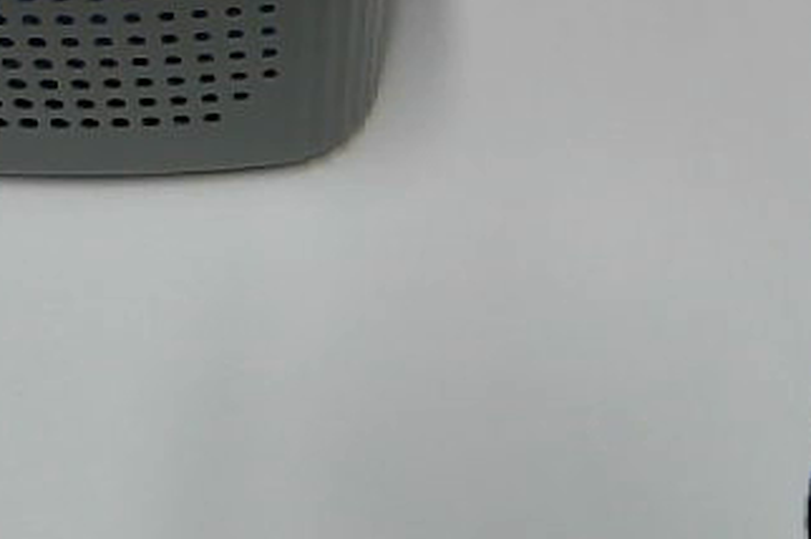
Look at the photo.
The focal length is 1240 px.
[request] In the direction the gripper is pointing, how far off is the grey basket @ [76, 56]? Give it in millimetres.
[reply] 277 mm forward.
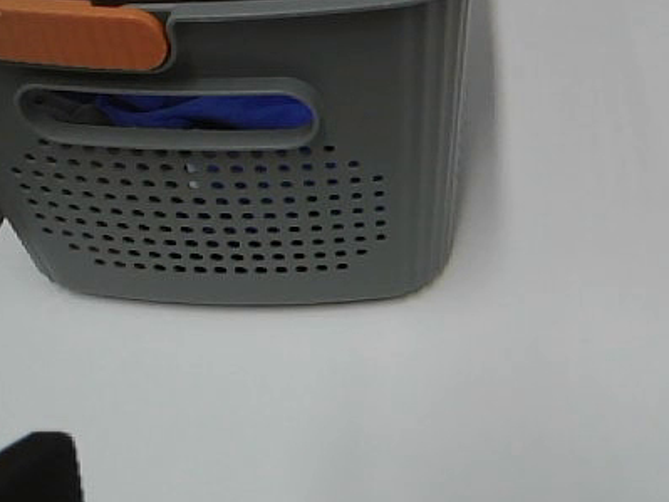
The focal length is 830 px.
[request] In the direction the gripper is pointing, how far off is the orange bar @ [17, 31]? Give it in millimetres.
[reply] 215 mm forward.
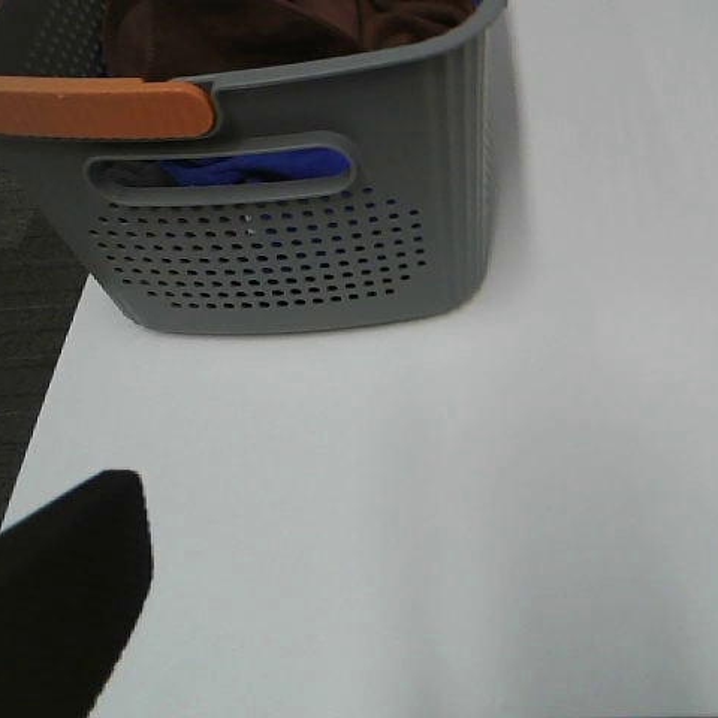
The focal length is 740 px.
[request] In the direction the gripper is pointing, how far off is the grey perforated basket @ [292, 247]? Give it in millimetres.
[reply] 273 mm forward.
